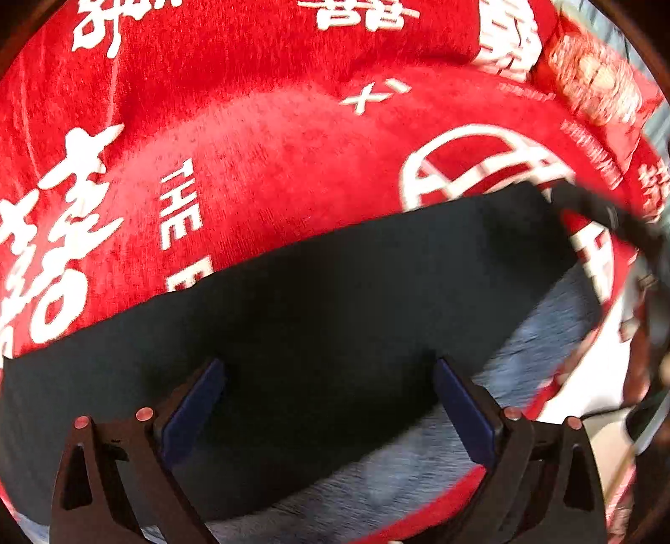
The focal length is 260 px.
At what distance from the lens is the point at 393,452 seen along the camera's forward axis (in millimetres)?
97

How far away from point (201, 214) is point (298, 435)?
15.3cm

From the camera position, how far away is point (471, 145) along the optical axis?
0.228m

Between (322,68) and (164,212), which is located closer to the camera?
(164,212)

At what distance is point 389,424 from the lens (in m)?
0.099

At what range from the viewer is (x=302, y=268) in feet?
0.406

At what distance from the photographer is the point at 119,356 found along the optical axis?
9.7 cm

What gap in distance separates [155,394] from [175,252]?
9.3 cm

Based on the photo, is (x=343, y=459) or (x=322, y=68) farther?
(x=322, y=68)

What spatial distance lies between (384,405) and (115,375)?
13.9cm

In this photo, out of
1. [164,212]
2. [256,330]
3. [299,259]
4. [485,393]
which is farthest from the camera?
[164,212]

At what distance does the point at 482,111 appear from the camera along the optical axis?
255mm

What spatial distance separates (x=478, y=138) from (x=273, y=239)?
0.819ft

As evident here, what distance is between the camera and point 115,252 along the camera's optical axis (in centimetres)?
15.0

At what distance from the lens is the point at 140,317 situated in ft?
0.349

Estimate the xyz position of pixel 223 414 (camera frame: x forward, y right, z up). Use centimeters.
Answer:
(8.9, -4.6, -5.9)

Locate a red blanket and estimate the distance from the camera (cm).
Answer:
(271, 159), 19.3 cm

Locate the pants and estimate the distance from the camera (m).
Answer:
(517, 245), 0.145 m

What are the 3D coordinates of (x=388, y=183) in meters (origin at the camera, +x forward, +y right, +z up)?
(0.189, 0.042, 0.068)
